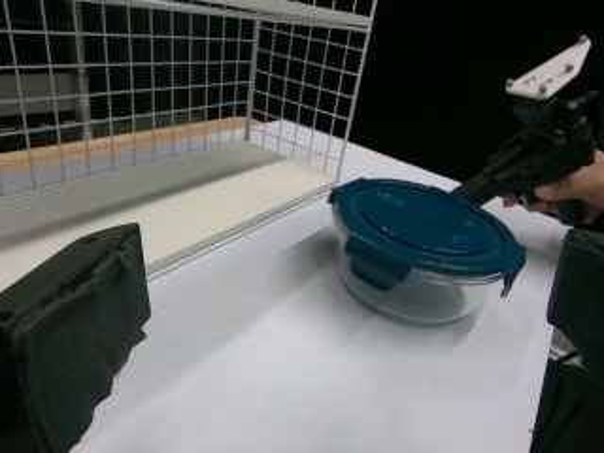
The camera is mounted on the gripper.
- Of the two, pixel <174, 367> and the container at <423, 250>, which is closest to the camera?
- That's pixel <174, 367>.
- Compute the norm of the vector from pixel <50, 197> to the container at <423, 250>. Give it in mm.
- Estimated: 322 mm.
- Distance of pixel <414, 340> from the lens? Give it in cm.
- 30.1 cm from the camera.
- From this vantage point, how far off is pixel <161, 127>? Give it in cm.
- That's 58.4 cm.
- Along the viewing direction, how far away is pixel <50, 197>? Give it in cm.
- The camera is 36.5 cm from pixel <50, 197>.
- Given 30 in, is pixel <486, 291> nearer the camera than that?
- yep
